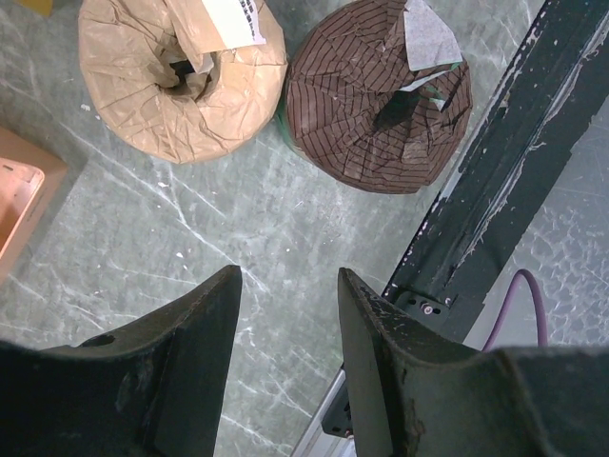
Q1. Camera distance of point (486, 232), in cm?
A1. approx. 40.1 centimeters

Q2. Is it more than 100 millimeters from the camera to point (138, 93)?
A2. yes

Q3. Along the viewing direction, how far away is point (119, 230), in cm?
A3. approx. 33.1 centimeters

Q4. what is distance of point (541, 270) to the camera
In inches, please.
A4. approx. 17.1 inches

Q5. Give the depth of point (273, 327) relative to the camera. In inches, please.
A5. approx. 15.4 inches

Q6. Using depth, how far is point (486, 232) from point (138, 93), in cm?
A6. approx. 35.8 centimeters

